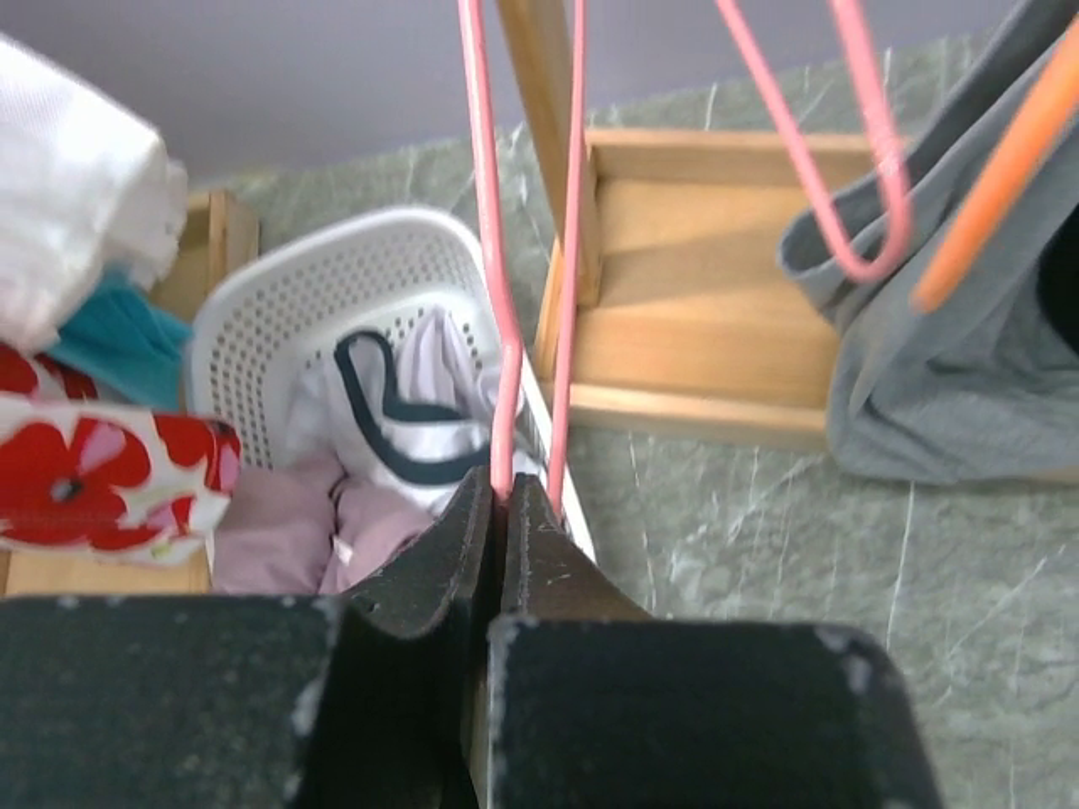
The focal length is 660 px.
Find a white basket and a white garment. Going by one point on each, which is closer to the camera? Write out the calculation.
White basket: pixel (373, 270), depth ≈ 53.4 cm
White garment: pixel (402, 420), depth ≈ 40.1 cm
Comparison: 40.1 < 53.4
Closer to the camera: white garment
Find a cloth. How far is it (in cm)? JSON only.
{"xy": [122, 341], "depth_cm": 41.8}
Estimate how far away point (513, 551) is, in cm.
9.8
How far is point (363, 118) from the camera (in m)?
0.596
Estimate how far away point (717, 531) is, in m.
0.468
